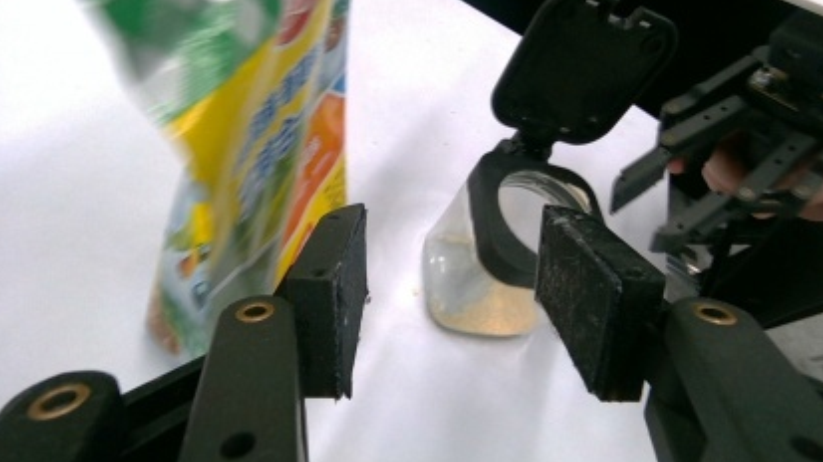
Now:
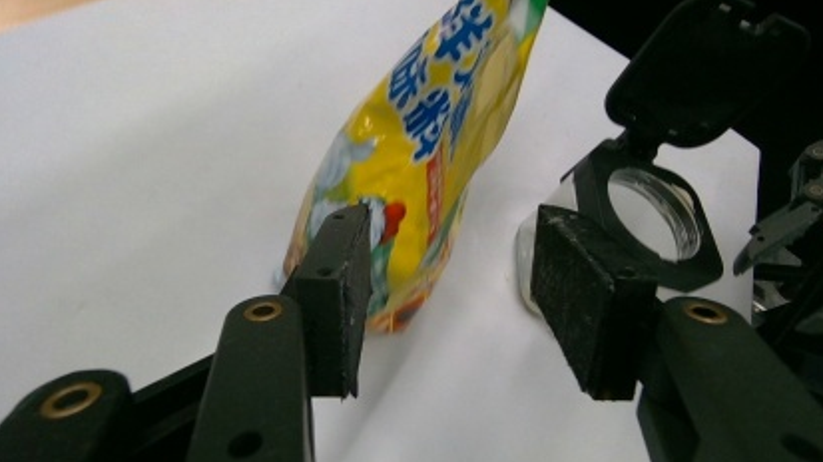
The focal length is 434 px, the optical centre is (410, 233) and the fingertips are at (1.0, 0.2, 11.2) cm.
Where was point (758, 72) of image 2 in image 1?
[635, 65]
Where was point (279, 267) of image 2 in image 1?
[143, 322]
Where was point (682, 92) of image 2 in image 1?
[566, 89]
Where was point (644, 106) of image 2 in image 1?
[532, 105]
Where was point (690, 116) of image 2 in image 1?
[579, 112]
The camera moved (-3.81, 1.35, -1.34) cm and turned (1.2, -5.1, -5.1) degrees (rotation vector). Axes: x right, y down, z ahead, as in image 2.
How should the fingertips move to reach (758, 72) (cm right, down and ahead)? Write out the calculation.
In image 1: (635, 65)
Lens distortion: small
Corrected for the turn = (635, 65) rotated by (-1.2, 5.1, 5.1) degrees = (699, 90)
Disparity in x = 699 - 758 = -59 px
Pixels from centre = 699 - 410 = 289 px
Depth = (focal length · move right - pixels from centre · move ahead) / disparity = (434 · (-3.81) - 289 · (-1.34)) / (-59) = (-1653.54 - (-387.26)) / (-59) = -1266.28 / (-59) = 21.5 cm
Right of the camera ≈ 17.4 cm
Down from the camera ≈ -8.0 cm
From the fingertips = (right, down, depth) - fingertips = (17.4, -8.0, 21.5) - (1.0, 0.2, 11.2) = (16.4, -8.2, 10.3) cm
Between the fingers? no
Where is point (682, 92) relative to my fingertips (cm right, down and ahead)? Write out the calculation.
In image 1: (566, 89)
Lens distortion: small
Corrected for the turn = (566, 89) rotated by (-1.2, 5.1, 5.1) degrees = (622, 110)
Disparity in x = 622 - 682 = -60 px
Pixels from centre = 622 - 410 = 212 px
Depth = (focal length · move right - pixels from centre · move ahead) / disparity = (434 · (-3.81) - 212 · (-1.34)) / (-60) = (-1653.54 - (-284.08)) / (-60) = -1369.46 / (-60) = 22.8 cm
Right of the camera = (x - centre x) · depth / focal length = (682 - 410) · 22.8 / 434 = 14.3 cm
Down from the camera = (y - centre y) · depth / focal length = (92 - 233) · 22.8 / 434 = -7.4 cm
From the fingertips = (right, down, depth) - fingertips = (14.3, -7.4, 22.8) - (1.0, 0.2, 11.2) = (13.3, -7.6, 11.6) cm
Between the fingers? no
